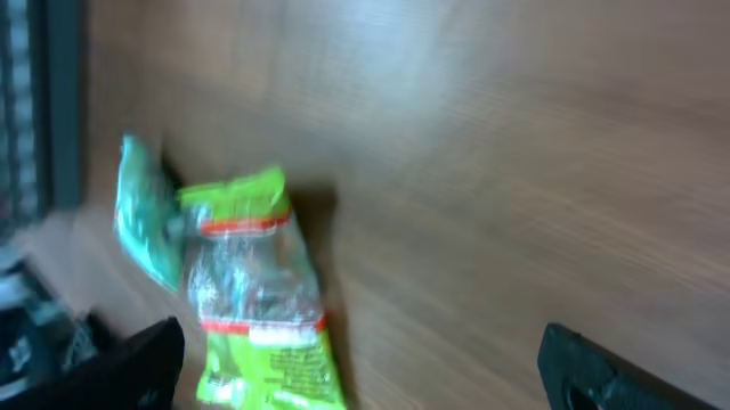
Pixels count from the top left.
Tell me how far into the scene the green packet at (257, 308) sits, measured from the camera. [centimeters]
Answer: approximately 24.1 centimeters
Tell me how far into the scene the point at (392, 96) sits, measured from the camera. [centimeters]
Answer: approximately 19.4 centimeters
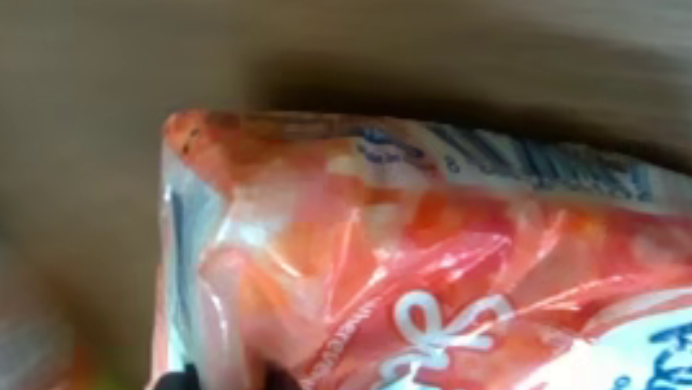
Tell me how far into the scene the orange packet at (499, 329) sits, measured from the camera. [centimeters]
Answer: approximately 9.5 centimeters
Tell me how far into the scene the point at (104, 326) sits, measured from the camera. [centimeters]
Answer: approximately 14.1 centimeters
